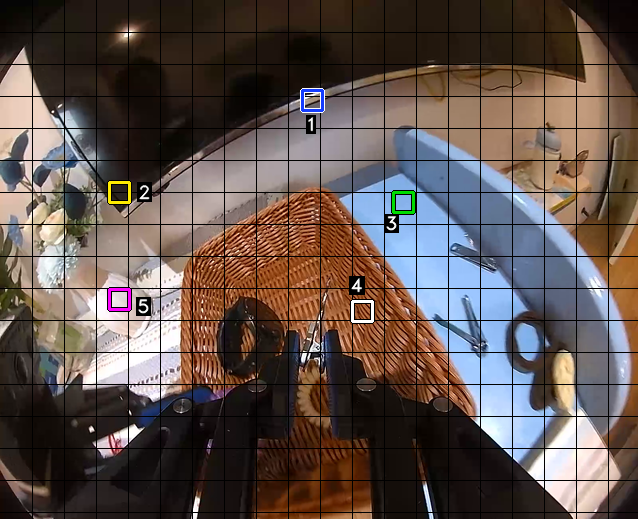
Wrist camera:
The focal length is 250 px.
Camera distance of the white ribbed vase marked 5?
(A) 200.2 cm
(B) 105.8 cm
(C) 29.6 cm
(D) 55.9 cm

C

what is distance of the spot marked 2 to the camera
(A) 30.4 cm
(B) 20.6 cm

B

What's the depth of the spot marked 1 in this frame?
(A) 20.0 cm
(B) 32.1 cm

A

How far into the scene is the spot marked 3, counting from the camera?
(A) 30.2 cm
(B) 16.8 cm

A

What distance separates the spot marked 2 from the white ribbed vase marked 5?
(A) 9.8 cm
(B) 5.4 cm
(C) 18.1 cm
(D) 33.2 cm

C

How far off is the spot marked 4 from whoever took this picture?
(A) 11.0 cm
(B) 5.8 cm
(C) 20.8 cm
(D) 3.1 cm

C

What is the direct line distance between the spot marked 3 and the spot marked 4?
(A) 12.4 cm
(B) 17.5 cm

B

